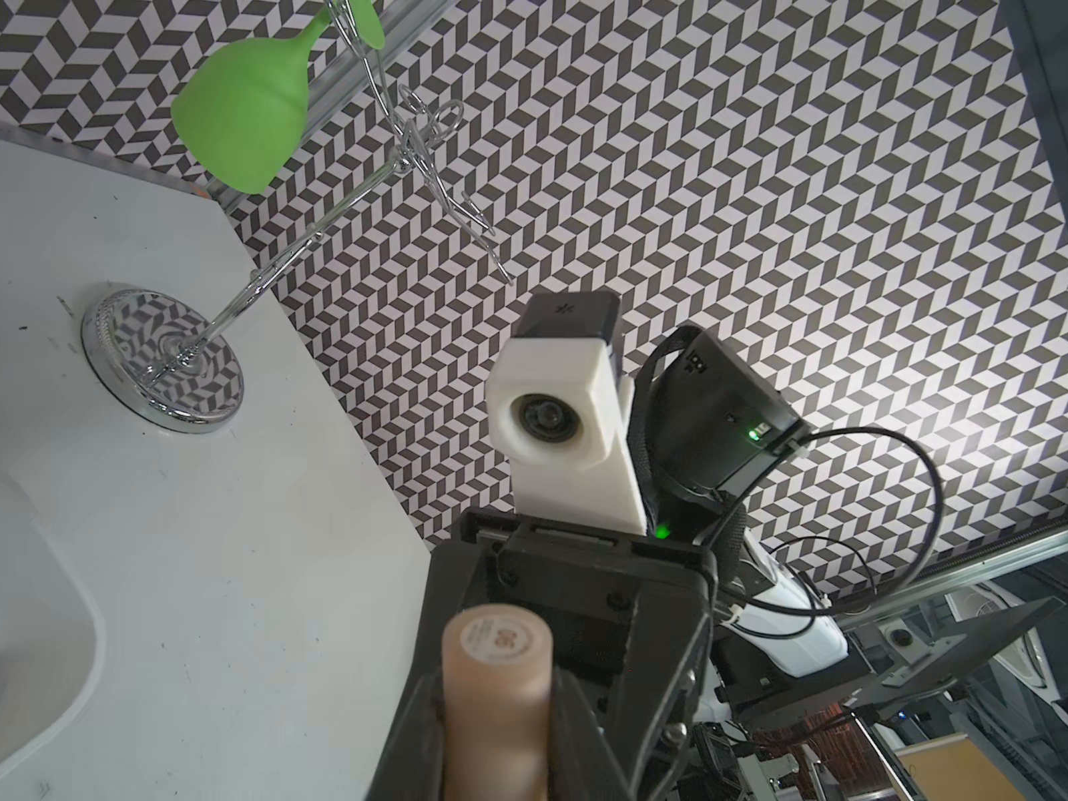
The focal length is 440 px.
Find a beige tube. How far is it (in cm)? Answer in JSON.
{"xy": [495, 646], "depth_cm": 8.3}
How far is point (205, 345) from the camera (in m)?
0.457
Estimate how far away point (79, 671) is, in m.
0.273
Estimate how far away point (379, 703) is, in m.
0.514
